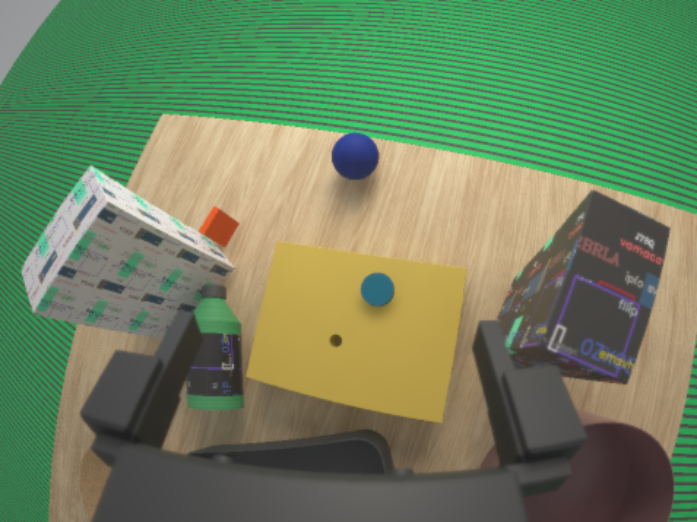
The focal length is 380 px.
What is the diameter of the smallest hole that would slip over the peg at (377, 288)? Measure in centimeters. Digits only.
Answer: 3.2
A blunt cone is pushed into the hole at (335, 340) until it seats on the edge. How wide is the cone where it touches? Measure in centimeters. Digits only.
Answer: 1.3
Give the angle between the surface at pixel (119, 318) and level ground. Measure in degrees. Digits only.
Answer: 90
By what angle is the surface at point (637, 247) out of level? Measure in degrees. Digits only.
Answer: 0
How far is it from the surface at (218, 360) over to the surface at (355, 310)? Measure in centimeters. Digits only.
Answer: 15.7
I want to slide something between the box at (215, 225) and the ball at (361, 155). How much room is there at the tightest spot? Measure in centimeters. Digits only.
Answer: 14.4
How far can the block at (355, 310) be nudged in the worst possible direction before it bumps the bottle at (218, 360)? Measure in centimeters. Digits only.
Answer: 1.8
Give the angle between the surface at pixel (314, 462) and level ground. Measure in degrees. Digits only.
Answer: 0
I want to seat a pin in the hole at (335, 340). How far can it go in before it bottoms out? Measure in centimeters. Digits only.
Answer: 1.4
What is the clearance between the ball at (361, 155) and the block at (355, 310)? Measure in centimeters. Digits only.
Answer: 9.3
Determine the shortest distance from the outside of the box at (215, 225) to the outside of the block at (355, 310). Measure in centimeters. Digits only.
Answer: 9.1
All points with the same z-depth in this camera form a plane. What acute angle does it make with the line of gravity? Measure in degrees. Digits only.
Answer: 70
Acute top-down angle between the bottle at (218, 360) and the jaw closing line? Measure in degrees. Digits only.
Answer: 85
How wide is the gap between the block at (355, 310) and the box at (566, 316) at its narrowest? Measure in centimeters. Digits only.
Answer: 3.0
